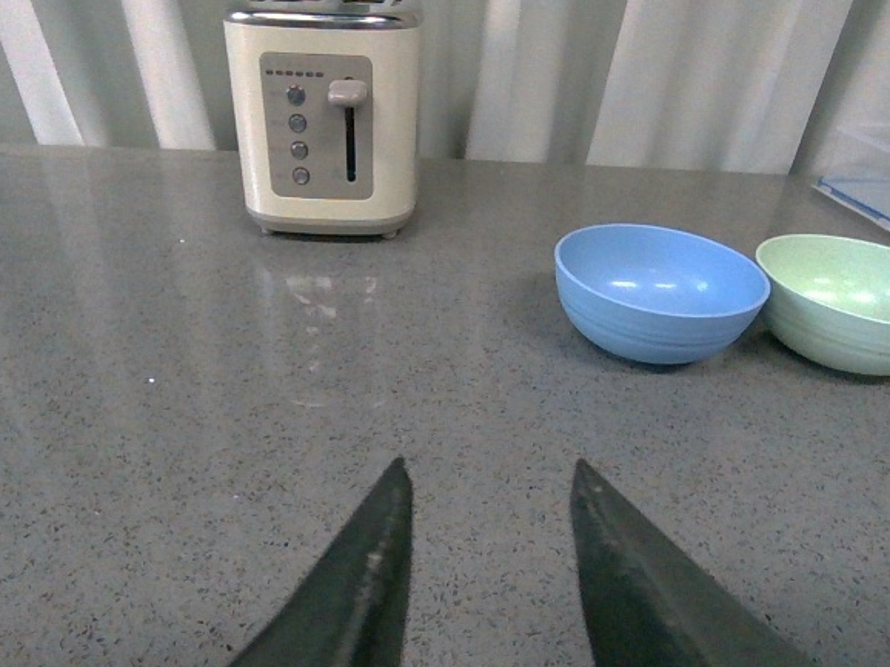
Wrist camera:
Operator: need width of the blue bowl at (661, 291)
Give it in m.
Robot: 0.119m
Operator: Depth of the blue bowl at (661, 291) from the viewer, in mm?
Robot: 448mm
